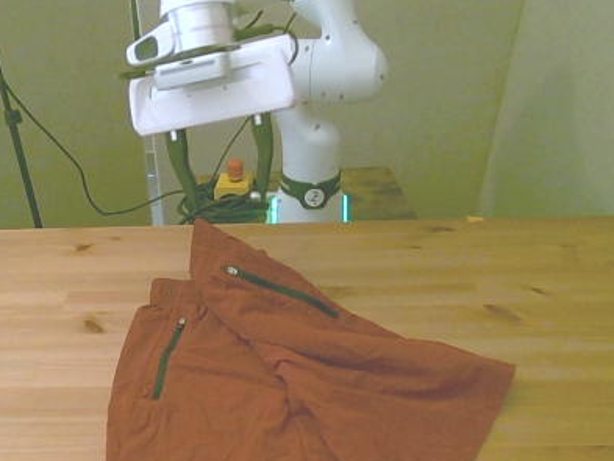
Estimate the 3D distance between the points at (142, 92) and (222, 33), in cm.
12.0
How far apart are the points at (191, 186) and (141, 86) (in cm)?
13.3
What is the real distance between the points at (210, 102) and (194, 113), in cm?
2.3
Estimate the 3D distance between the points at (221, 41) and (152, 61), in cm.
8.7
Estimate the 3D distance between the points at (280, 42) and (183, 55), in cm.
11.1
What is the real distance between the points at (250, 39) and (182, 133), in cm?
13.5
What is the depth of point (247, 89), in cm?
69.9
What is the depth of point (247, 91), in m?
0.699
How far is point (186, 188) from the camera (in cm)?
75.8
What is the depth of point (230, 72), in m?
0.703
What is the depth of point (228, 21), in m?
0.693
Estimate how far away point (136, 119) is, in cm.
74.8
